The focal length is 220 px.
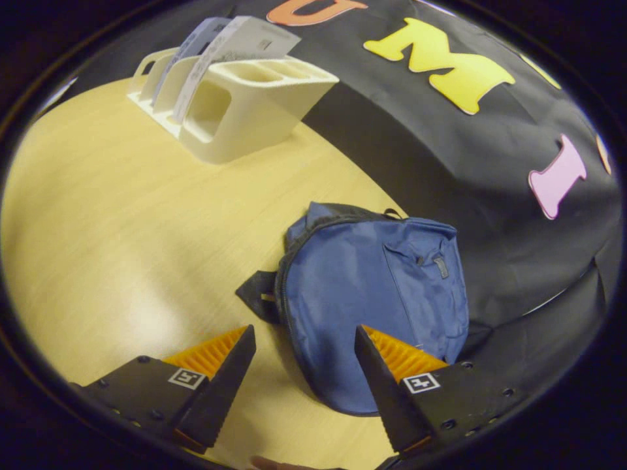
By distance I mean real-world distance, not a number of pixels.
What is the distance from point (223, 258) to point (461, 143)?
0.584 meters

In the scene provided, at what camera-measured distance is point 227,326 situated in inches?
7.53

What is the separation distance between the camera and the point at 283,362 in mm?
194

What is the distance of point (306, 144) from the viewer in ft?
1.644

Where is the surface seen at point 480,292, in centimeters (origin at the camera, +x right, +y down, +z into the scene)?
(55.8, 19.3, 53.0)

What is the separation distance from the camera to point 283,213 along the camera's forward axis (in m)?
0.322

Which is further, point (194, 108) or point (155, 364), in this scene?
point (194, 108)

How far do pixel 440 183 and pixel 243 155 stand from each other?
18.92 inches

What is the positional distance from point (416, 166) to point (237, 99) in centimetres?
46.9

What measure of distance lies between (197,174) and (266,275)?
206 mm

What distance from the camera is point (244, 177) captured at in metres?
0.325

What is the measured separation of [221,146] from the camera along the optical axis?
272mm

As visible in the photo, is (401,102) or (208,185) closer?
(208,185)

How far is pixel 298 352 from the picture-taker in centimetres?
17.2

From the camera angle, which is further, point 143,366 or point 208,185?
point 208,185

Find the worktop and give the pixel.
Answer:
(106, 215)

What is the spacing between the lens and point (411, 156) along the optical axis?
495 millimetres

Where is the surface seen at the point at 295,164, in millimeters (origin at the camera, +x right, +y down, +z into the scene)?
(-35, -166, 421)
